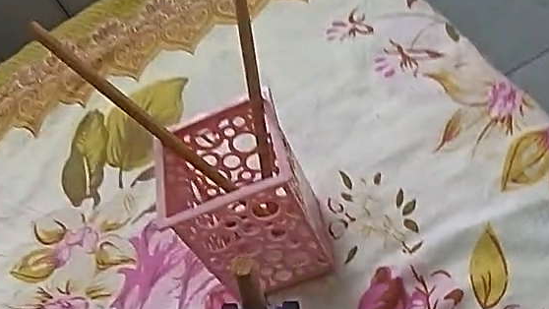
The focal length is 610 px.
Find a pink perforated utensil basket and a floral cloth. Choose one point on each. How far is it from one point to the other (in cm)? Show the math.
Pink perforated utensil basket: pixel (268, 219), depth: about 33.5 cm
Floral cloth: pixel (492, 260), depth: about 34.3 cm
Gap in the image plane: about 13.7 cm
Depth gap = 34.3 - 33.5 = 0.8 cm
Distance = sqrt(gap in the image plane^2 + depth gap^2) = sqrt(13.7^2 + 0.8^2) = 13.7 cm
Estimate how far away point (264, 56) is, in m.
0.542
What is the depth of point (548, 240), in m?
0.334
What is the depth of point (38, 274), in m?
0.478
